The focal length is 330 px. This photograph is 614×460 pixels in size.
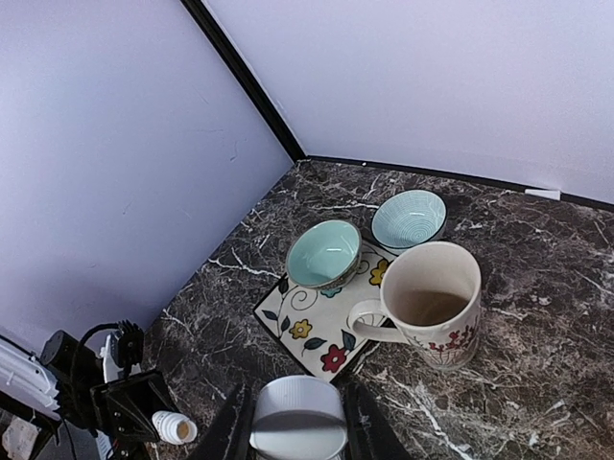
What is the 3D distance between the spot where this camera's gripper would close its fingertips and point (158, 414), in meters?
0.279

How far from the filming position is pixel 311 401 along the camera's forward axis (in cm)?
7.8

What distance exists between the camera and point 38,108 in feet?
1.606

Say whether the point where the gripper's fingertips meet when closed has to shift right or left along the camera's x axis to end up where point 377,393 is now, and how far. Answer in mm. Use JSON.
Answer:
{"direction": "right", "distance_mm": 95}

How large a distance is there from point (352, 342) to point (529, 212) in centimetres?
31.9

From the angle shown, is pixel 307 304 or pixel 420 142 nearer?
pixel 307 304

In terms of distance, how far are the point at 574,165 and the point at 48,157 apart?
0.927 meters

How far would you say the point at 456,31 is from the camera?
1.140 ft

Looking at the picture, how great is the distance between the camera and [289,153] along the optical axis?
889 mm

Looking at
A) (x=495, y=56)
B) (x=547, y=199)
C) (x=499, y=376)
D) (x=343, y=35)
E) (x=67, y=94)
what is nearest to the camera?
(x=499, y=376)

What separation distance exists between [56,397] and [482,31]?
78.0cm

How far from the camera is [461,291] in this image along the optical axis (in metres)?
0.318

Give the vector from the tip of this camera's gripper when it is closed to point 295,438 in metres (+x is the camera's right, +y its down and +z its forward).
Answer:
(-0.001, 0.005, -0.016)

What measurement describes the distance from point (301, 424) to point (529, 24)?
1.456 feet

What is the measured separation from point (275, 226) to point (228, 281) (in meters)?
0.152

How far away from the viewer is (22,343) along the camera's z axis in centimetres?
53.9

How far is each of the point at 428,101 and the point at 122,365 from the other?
573 mm

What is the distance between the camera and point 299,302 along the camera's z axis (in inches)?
20.07

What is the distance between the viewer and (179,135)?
2.297ft

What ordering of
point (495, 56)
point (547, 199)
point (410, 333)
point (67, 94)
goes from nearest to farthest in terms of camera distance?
point (410, 333) < point (495, 56) < point (547, 199) < point (67, 94)

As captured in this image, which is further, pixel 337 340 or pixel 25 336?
pixel 25 336

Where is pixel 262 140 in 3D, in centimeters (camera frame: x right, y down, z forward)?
(-9.4, -23.7, 83.6)

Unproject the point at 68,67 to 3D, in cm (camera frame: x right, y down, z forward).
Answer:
(-47.3, -33.7, 50.5)

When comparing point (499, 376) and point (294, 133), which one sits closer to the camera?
point (499, 376)

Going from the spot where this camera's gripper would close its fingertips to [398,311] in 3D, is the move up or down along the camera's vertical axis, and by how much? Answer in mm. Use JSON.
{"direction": "down", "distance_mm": 27}

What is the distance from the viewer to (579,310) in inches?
10.92

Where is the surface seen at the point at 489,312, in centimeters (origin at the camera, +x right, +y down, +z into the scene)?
(23.4, 10.0, 34.8)
